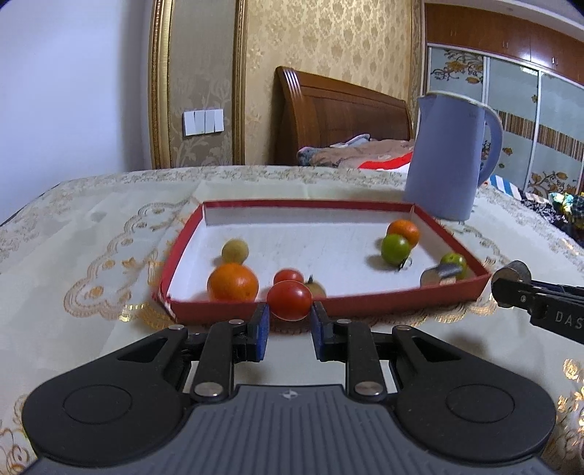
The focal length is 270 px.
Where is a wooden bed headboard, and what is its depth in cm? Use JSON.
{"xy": [325, 111], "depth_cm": 135.3}
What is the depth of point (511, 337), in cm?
19.4
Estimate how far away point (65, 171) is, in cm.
65.2
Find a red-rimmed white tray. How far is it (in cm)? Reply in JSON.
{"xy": [331, 241], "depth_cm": 34.1}
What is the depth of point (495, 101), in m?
2.308
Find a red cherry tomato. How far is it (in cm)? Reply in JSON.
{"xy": [288, 299], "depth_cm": 15.3}
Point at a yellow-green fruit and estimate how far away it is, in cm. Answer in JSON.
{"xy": [236, 251], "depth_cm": 28.2}
